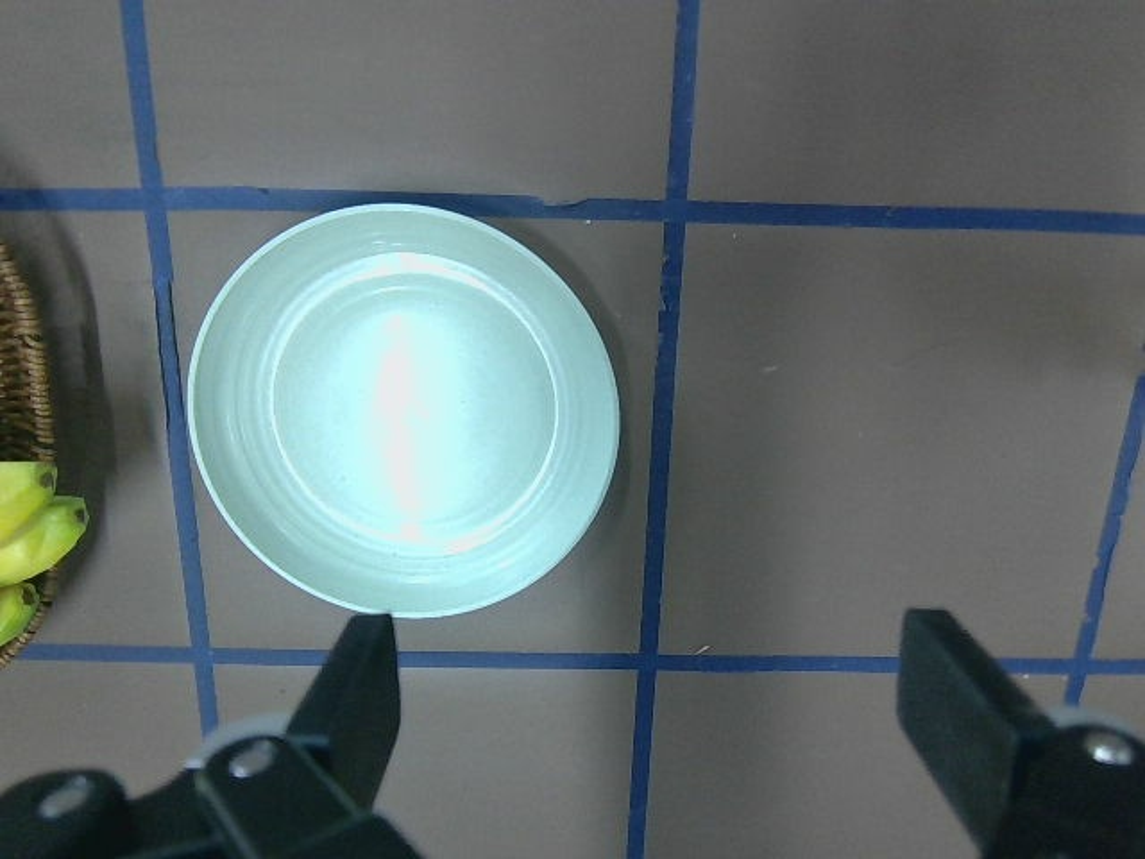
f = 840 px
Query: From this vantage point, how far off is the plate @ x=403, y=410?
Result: about 40.6 centimeters
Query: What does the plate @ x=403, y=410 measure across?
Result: about 19.9 centimeters
